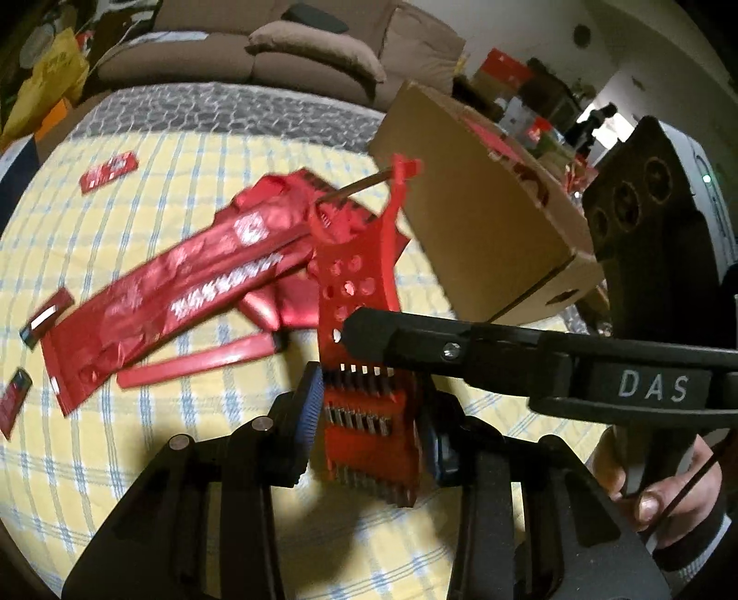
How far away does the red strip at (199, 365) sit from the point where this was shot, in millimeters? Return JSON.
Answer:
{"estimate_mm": 152}
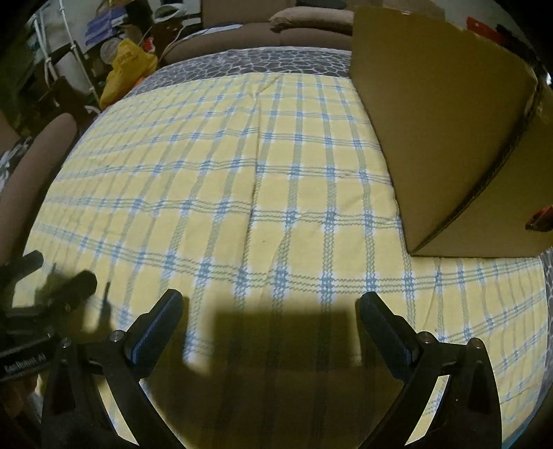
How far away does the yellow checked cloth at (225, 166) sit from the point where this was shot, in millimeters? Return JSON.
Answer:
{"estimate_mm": 176}
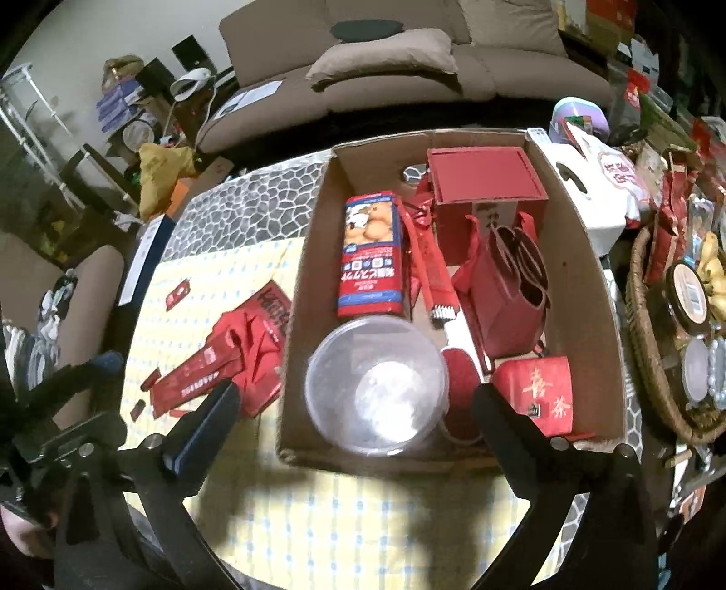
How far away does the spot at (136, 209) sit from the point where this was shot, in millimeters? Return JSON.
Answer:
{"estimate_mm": 1051}
